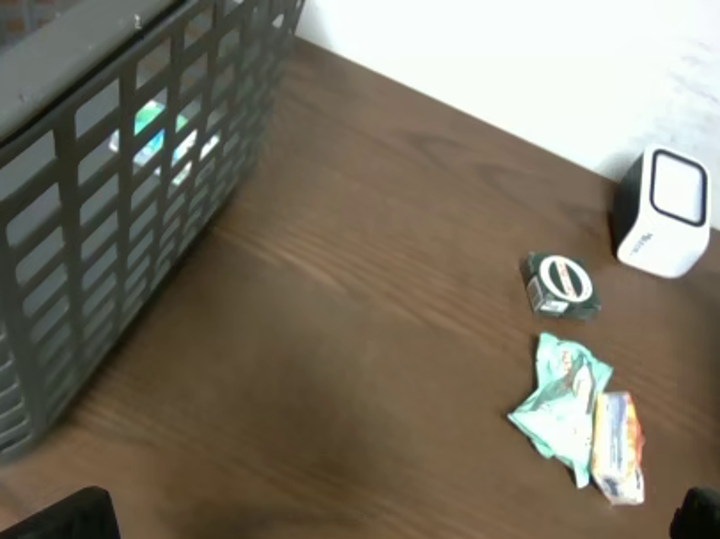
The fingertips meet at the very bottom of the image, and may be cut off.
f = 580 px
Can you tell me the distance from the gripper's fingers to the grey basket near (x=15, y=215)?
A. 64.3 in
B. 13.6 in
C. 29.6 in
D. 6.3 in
D
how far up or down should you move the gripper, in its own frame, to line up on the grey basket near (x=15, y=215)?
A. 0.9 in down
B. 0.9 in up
B
